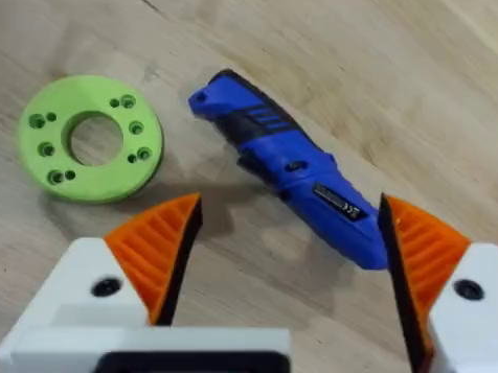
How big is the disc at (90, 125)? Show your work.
Actual size ≈ 8.3 cm
Edge pixels: (90, 75), (90, 202)
Size in the image = 202 - 75 = 127 px
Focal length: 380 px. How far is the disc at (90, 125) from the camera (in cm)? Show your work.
Depth = focal length * actual size / size in the image = 380 * 8.3 / 127 = 24.8 cm
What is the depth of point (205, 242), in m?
0.285
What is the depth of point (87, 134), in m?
0.259
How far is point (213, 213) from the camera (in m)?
0.286
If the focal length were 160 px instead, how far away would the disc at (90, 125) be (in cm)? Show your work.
Depth = focal length * actual size / size in the image = 160 * 8.3 / 127 = 10.5 cm
